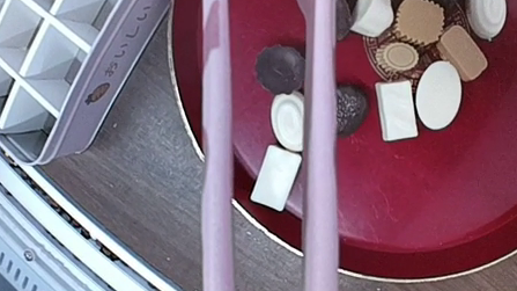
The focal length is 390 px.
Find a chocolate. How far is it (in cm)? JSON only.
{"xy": [279, 64], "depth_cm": 22.2}
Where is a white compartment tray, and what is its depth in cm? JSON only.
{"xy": [61, 12], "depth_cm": 21.3}
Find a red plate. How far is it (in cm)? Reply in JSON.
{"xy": [436, 204], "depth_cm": 23.9}
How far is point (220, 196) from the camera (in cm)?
7.7
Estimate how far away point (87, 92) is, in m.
0.22
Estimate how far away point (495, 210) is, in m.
0.23
